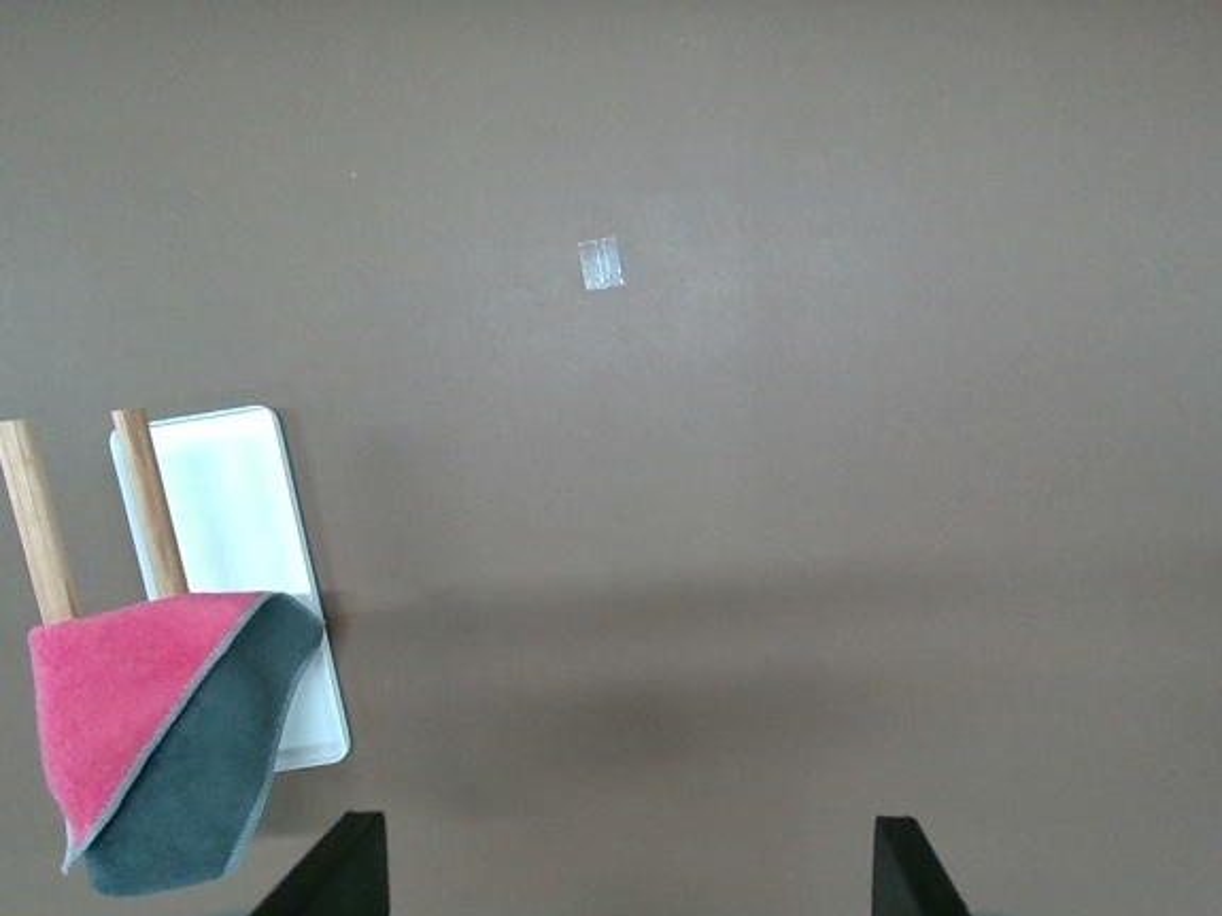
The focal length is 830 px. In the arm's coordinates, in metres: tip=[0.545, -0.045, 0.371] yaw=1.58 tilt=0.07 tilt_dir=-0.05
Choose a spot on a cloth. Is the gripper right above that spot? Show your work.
Cloth: at (151, 734)
Going straight down, the gripper lands at: (673, 526)
Error right in the image ≈ -0.268 m
Error up in the image ≈ -0.082 m
Image right, in the arm's axes = (cos(yaw), sin(yaw)) = (cos(1.58), sin(1.58)) = (-0.009, 1.000)
Image up, in the arm's axes = (-sin(yaw), cos(yaw)) = (-1.000, -0.009)
Move = error right · image right + error up · image up = -0.268 · (-0.009, 1.000) + (-0.082) · (-1.000, -0.009) = (0.084, -0.267) m
Goal = tip + move = (0.545, -0.045) + (0.084, -0.267) = (0.629, -0.312) m
Length of the move = √(0.084² + (-0.267)²) = 0.280 m
Lined up (within 0.02 m)? 0.280 ≥ 0.02, so no
